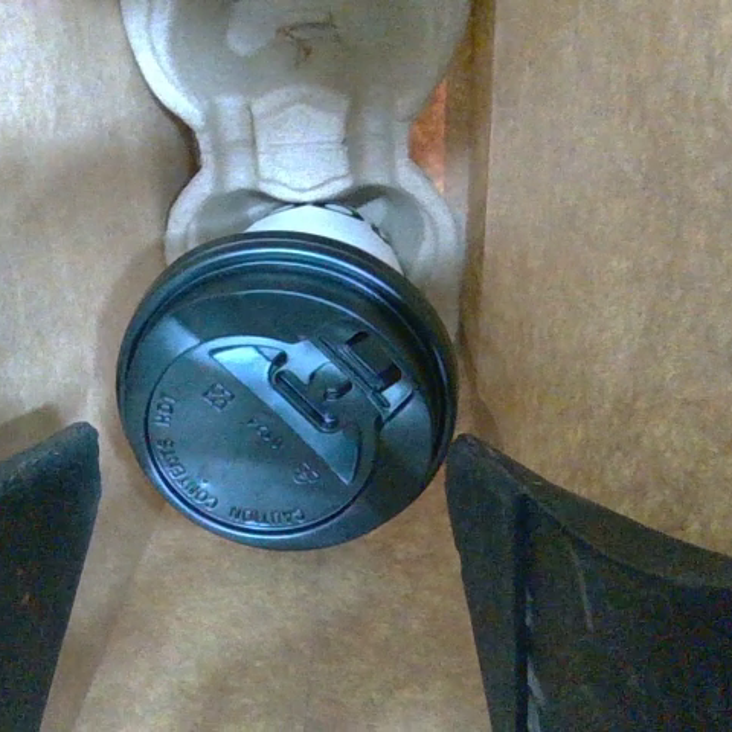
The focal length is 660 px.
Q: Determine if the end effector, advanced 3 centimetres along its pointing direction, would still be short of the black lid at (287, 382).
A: no
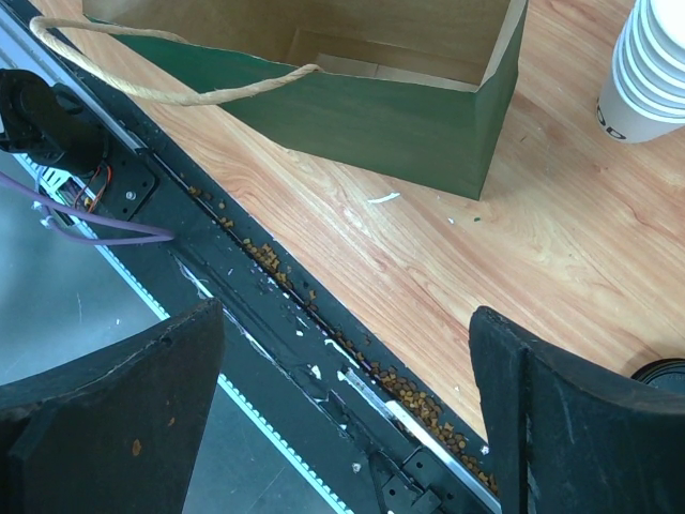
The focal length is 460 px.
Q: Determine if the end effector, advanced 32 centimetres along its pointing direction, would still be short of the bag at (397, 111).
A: no
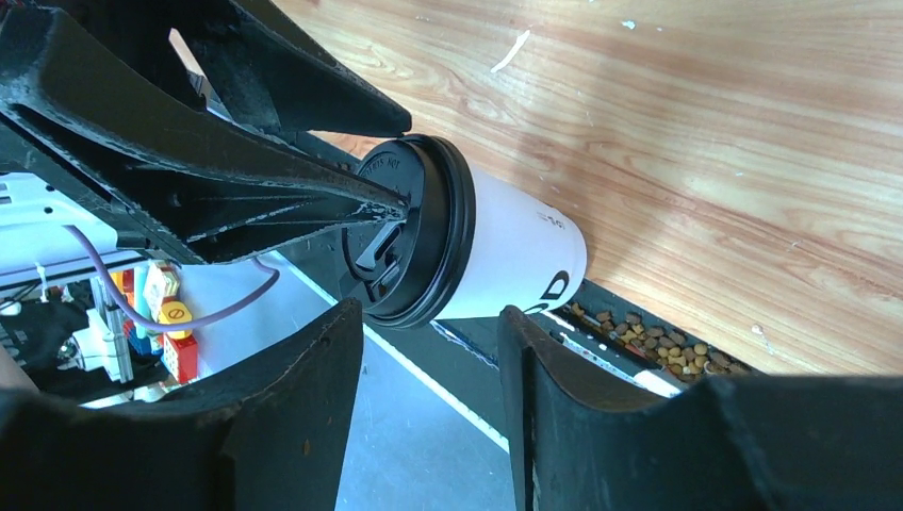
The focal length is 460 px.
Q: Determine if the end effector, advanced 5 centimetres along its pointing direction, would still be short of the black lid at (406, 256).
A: no
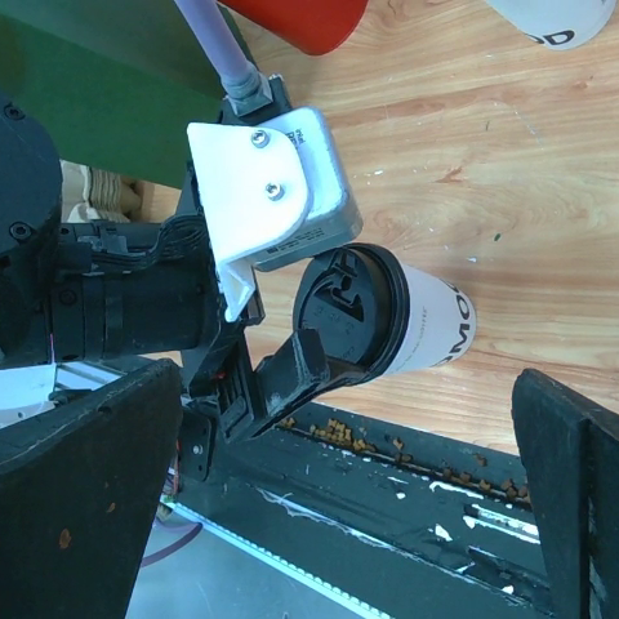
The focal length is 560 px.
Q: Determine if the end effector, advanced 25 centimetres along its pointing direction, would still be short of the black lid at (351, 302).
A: no
